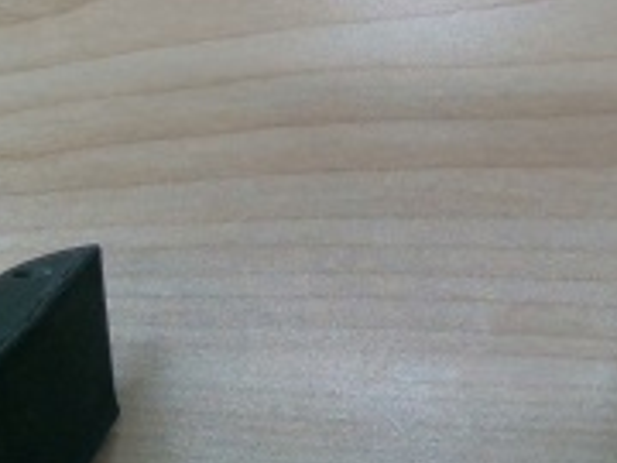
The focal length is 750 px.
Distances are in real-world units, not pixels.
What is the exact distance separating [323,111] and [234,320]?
0.040 m

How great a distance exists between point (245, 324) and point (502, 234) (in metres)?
0.041

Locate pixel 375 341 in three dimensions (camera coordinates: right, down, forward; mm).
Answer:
(10, 16, 107)

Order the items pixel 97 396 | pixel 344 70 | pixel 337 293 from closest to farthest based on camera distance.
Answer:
pixel 97 396 → pixel 337 293 → pixel 344 70

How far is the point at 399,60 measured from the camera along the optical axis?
0.132 meters

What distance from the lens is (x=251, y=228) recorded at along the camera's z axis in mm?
117

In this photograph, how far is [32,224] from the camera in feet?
0.388

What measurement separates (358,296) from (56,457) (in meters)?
0.049

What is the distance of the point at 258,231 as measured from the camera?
0.381ft

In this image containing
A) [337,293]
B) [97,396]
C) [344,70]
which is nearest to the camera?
[97,396]

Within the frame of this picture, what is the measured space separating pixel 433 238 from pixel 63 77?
0.071 metres

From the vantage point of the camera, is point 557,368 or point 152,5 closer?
point 557,368

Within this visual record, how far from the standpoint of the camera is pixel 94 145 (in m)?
0.126

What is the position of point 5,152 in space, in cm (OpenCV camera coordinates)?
(-5.0, -1.3, 12.5)

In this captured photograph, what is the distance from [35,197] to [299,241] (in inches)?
1.70

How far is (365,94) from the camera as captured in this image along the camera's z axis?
5.06 inches

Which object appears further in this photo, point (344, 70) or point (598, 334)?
point (344, 70)

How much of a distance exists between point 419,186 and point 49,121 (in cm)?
6.3

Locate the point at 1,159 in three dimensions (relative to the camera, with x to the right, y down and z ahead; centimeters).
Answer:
(-5.0, -1.2, 12.5)

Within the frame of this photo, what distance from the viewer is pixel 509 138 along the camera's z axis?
12.3cm

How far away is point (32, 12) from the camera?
14.1cm

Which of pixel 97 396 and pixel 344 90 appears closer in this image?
pixel 97 396

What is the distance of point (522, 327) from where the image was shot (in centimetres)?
10.7
